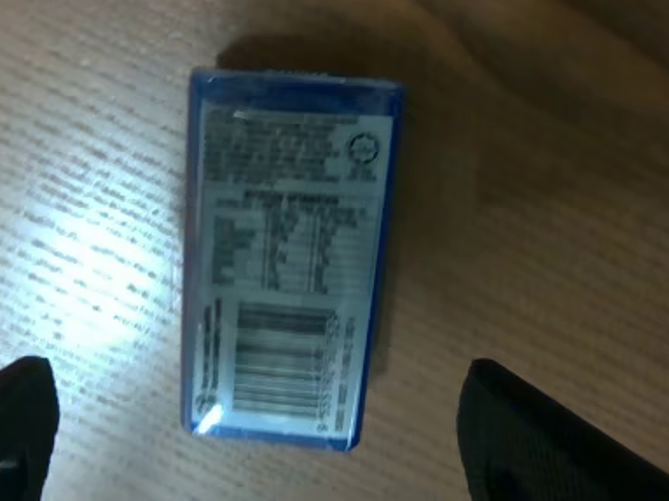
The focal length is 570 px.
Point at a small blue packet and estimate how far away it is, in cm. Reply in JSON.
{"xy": [290, 257], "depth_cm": 11.0}
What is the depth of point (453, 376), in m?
0.138
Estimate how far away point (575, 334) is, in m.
0.133
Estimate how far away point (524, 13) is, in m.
0.117
